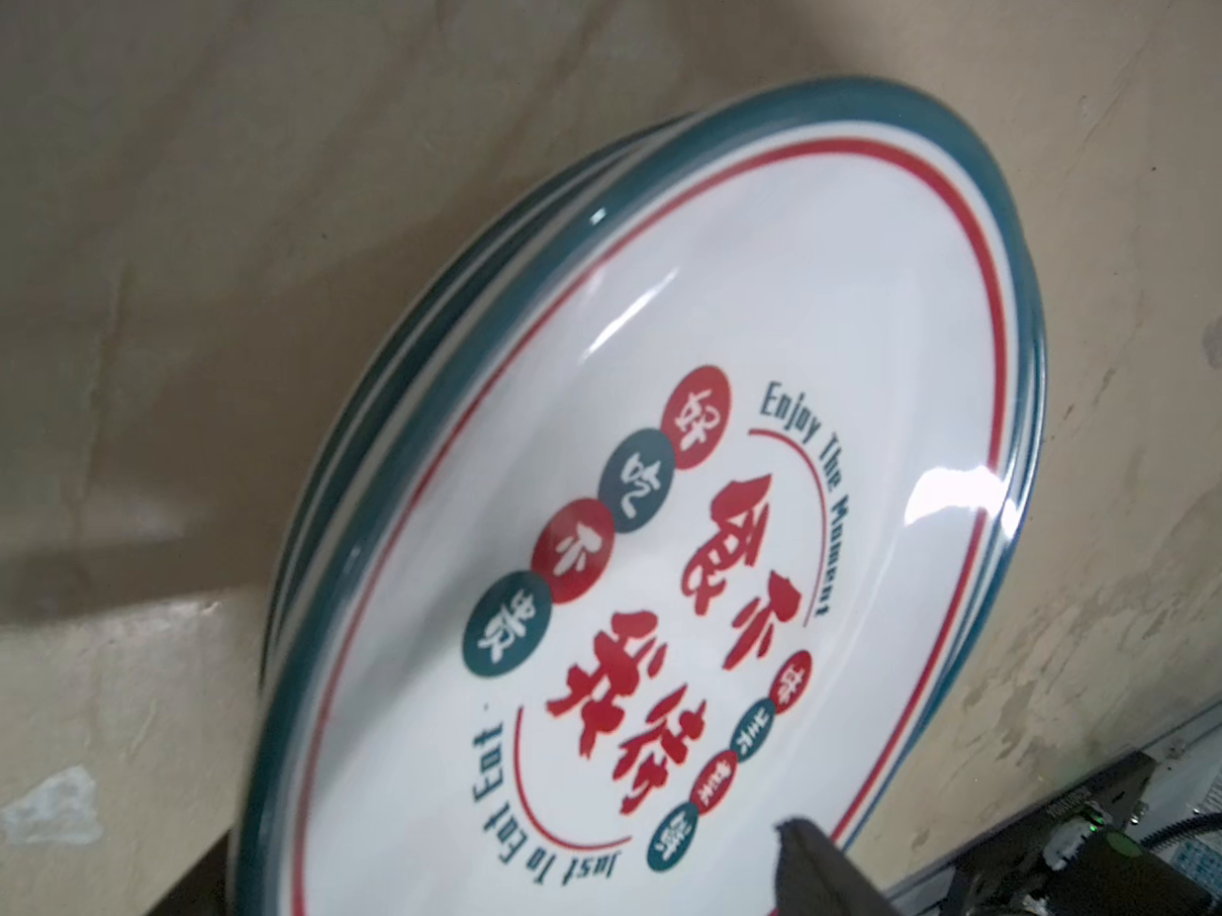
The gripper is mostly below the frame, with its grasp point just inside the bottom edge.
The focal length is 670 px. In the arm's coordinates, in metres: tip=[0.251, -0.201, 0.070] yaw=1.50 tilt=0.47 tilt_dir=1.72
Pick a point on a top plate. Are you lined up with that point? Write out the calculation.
Top plate: pixel (640, 607)
Spot straight below the gripper: (456, 743)
Offset right in the picture: about 0.048 m
Offset up in the picture: about 0.005 m
Picture right, in the arm's axes = (cos(yaw), sin(yaw)) = (cos(1.50), sin(1.50)) = (0.071, 0.997)
Picture up, in the arm's axes = (-sin(yaw), cos(yaw)) = (-0.997, 0.071)
Move = offset right * picture right + offset up * picture up = 0.048 * (0.071, 0.997) + 0.005 * (-0.997, 0.071) = (-0.002, 0.048) m
Target = tip + move = (0.251, -0.201) + (-0.002, 0.048) = (0.249, -0.153) m
Length of the move = sqrt((-0.002)^2 + 0.048^2) = 0.048 m
Lined up (within 0.02 m)? 0.048 >= 0.02, so no
